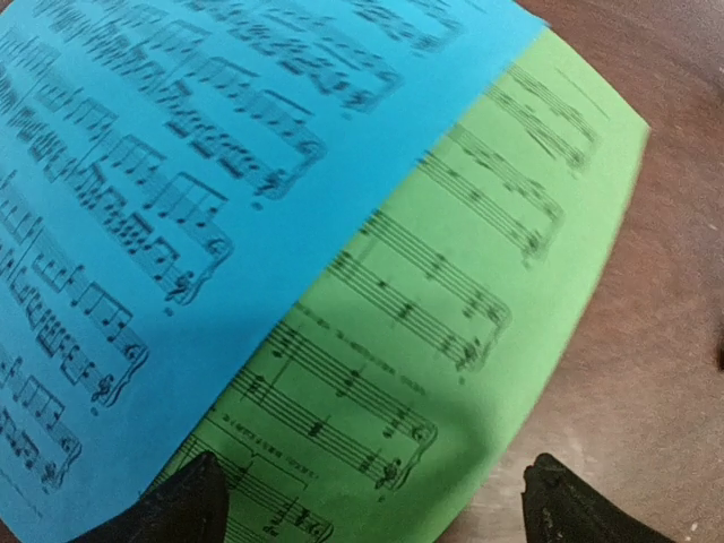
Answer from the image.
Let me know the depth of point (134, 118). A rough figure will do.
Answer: Point (134, 118) sits about 10 centimetres away.
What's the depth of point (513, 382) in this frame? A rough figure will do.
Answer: I'd estimate 11 centimetres.
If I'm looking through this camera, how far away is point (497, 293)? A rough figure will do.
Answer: Depth: 11 centimetres.
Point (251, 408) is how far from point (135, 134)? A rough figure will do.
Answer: They're about 9 centimetres apart.
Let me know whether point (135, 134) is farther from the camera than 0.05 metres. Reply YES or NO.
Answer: YES
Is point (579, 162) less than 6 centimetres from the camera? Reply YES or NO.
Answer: NO
